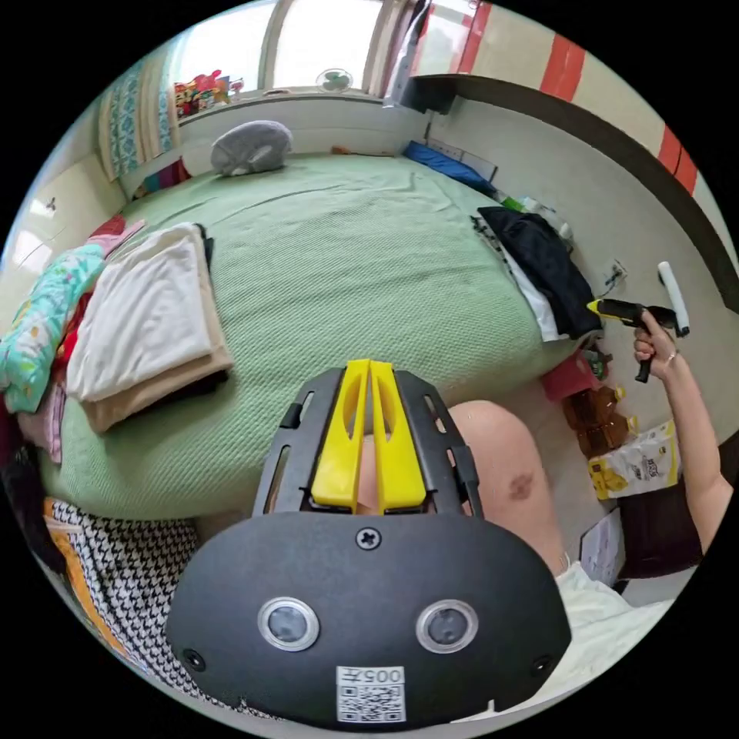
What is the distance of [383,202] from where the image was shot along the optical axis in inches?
22.54

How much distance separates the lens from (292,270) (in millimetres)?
383

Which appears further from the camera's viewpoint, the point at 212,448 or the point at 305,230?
the point at 305,230

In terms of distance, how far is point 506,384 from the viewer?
1.318ft

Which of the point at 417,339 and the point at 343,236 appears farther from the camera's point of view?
the point at 343,236

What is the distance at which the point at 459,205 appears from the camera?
0.68m

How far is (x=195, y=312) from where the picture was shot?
25.2cm

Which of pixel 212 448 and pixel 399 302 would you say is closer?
pixel 212 448

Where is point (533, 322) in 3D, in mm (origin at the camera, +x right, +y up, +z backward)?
(380, 125, -424)

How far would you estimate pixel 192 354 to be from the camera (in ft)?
0.78

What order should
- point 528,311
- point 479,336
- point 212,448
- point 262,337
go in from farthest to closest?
point 528,311
point 479,336
point 262,337
point 212,448

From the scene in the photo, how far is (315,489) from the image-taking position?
0.06 m

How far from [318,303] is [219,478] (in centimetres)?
32.2

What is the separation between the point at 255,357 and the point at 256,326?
0.196ft

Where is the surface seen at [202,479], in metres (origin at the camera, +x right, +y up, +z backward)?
(-0.246, -0.150, -0.232)

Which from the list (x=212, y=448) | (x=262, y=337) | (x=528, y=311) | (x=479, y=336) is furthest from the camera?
(x=528, y=311)

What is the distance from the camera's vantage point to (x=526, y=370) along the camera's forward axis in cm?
41.8

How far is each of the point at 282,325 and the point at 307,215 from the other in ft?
1.27

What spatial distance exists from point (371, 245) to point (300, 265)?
6.78 inches

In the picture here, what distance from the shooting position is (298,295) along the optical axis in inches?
14.18

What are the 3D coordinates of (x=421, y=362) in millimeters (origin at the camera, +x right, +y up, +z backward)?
(76, 20, -336)

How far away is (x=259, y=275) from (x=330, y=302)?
0.535 feet

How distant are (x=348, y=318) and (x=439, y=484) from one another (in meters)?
0.32
